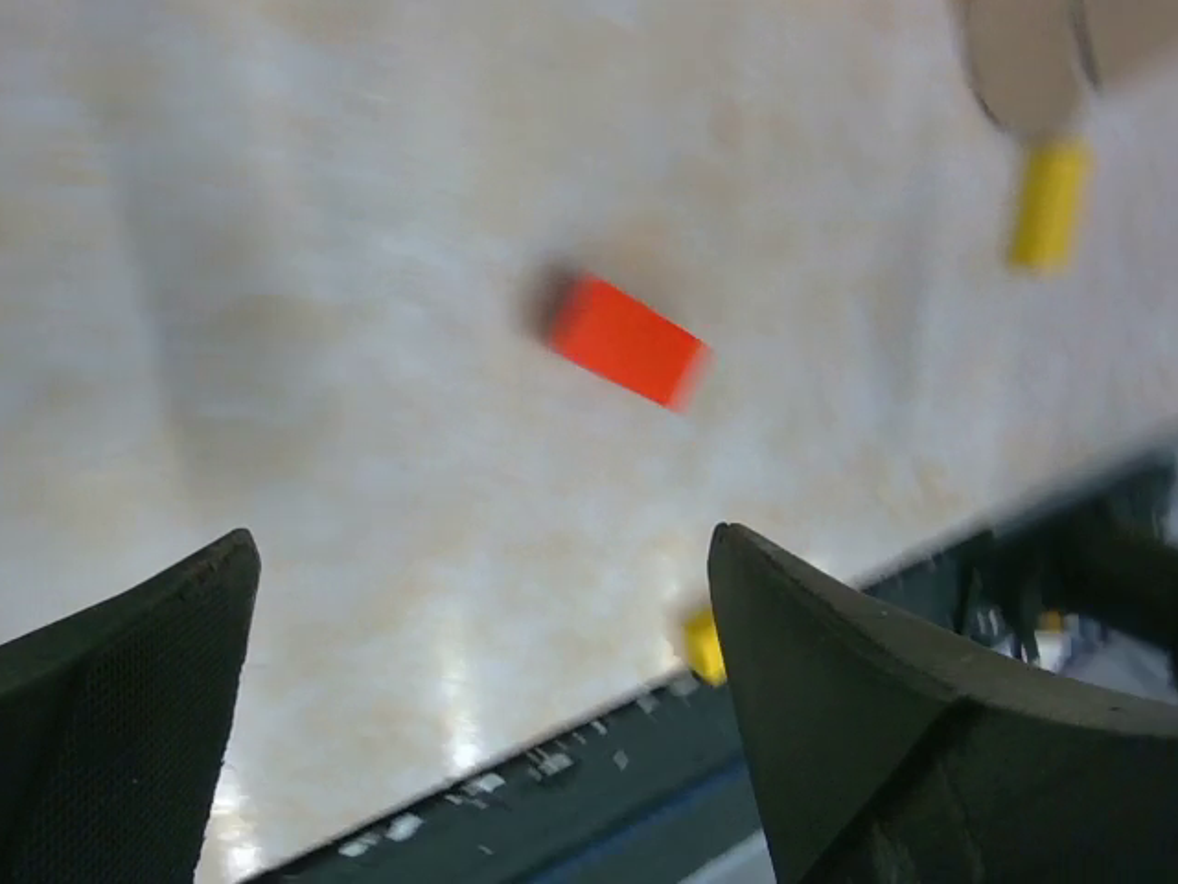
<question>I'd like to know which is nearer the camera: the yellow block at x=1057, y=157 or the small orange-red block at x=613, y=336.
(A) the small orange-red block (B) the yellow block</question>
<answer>A</answer>
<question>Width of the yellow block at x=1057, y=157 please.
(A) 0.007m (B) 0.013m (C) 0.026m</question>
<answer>C</answer>
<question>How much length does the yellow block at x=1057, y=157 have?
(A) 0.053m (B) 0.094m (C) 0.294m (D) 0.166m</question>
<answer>A</answer>
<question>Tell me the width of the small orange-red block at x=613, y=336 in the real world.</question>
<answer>0.023m</answer>
